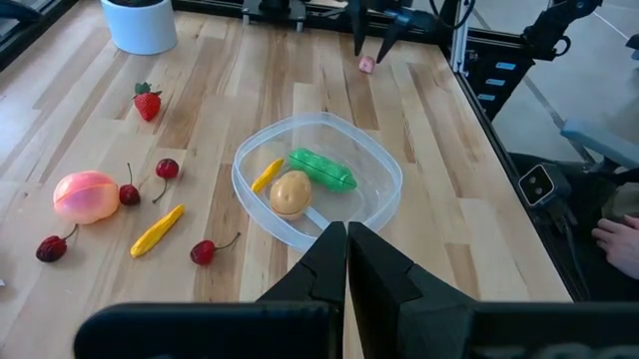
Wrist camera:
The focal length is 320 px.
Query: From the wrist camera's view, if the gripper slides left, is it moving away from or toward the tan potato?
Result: toward
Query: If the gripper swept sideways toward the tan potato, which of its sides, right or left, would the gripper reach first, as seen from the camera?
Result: right
